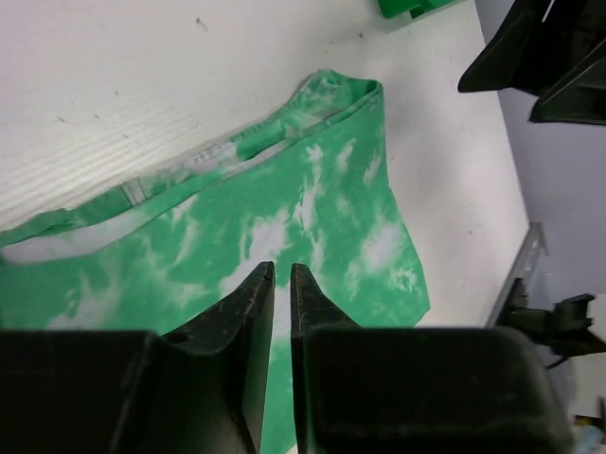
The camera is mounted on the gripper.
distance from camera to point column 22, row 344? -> roughly 0.034 metres
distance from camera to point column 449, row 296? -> roughly 0.523 metres
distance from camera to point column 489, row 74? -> roughly 0.293 metres
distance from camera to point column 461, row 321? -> roughly 0.547 metres
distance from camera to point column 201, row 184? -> roughly 0.220 metres
